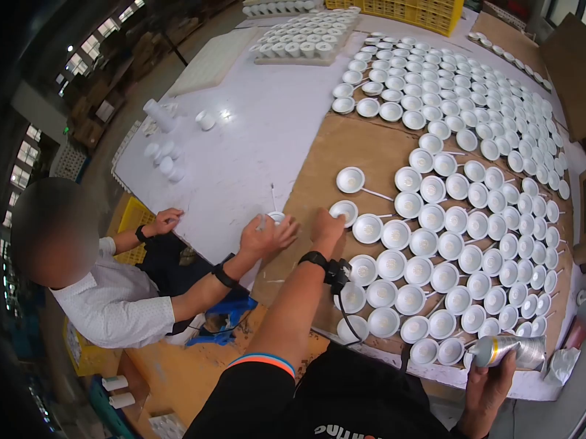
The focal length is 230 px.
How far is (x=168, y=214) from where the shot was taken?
67.4cm

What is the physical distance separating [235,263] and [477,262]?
0.594 meters

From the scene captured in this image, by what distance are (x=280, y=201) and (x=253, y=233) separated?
153mm

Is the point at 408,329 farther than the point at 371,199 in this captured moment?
No

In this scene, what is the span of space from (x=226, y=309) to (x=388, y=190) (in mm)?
884

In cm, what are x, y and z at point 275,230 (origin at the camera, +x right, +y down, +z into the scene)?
(-4.1, 2.6, 52.8)

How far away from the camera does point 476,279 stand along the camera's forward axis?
40.5cm

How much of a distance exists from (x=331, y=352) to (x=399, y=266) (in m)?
0.406

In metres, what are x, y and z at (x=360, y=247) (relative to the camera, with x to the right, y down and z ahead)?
(0.162, 0.068, 0.528)

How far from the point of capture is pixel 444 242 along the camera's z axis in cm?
46.1

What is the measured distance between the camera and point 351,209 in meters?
0.544

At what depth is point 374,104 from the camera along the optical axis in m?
0.604

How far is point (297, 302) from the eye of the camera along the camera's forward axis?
30.4 centimetres

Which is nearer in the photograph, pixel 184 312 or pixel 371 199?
pixel 184 312

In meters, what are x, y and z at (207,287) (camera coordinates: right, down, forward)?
(-0.203, 0.157, 0.483)

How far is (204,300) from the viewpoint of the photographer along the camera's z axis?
1.579 ft

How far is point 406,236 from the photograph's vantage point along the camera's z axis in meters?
0.485

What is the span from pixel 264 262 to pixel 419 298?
1.313 ft

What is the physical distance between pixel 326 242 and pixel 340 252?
0.124 meters

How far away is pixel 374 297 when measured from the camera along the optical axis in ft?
1.555

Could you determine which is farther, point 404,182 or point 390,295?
point 404,182
